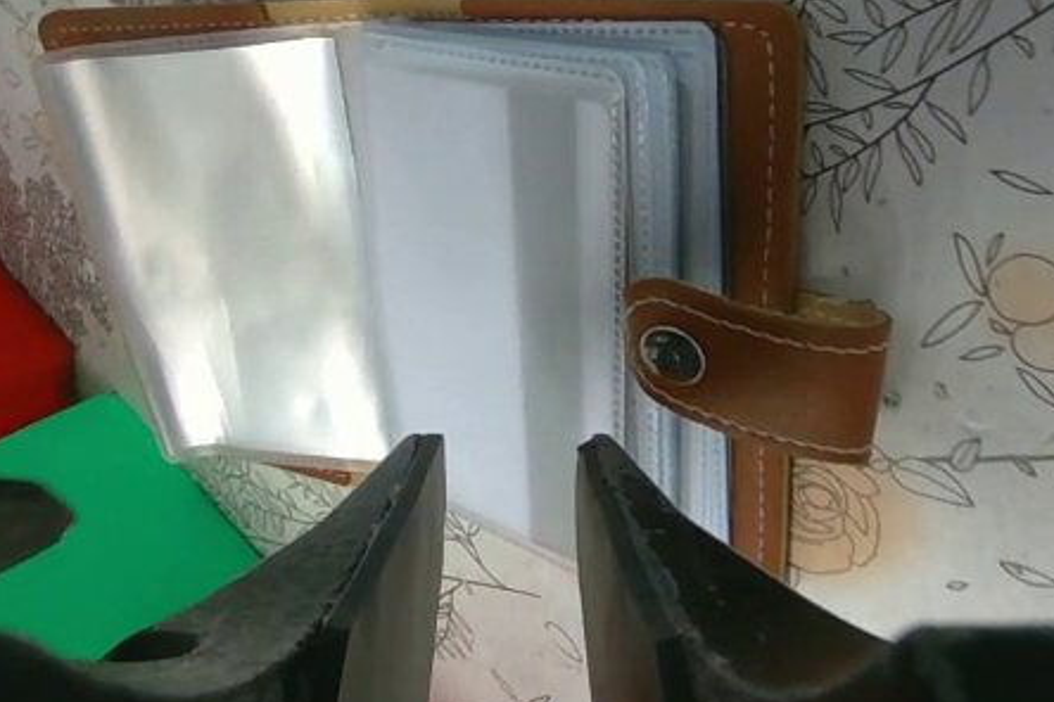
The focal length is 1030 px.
Q1. Estimate the actual length of the snap strap.
A1. 3.4 centimeters or so.

Q2. Camera-to-snap strap range?
A2. Maybe 13.7 centimeters.

